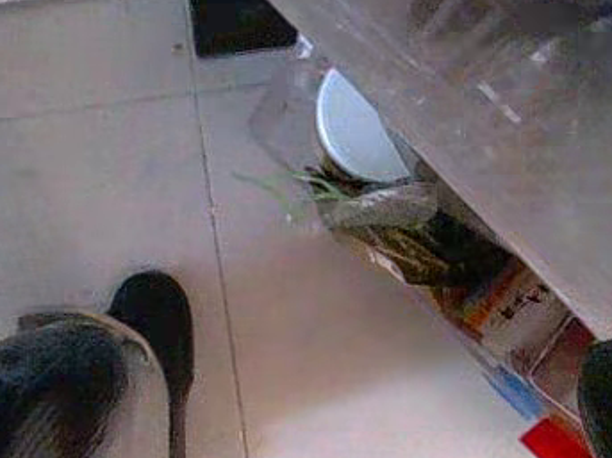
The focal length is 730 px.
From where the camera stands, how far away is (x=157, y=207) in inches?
24.48

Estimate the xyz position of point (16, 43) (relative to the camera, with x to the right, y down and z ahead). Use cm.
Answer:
(-24.1, -15.4, 60.8)

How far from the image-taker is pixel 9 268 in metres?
0.622

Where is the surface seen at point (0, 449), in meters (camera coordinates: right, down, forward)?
(-0.028, 0.020, 0.064)

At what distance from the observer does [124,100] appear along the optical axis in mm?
615

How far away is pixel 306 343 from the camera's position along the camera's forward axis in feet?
2.061

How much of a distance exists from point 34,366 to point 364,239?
0.395m

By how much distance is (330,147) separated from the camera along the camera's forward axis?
0.458m

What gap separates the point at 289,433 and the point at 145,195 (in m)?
0.244

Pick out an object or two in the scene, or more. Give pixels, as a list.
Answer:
- clear door bin (523, 73)

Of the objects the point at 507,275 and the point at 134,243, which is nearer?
the point at 507,275

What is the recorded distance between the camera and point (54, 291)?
2.049ft

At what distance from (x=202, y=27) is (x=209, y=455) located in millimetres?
366

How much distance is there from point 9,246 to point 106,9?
0.217 metres

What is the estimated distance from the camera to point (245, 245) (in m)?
0.624

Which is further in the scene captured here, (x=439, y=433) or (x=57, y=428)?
(x=439, y=433)

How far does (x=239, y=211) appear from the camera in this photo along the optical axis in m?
0.623

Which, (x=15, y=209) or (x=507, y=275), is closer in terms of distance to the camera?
(x=507, y=275)
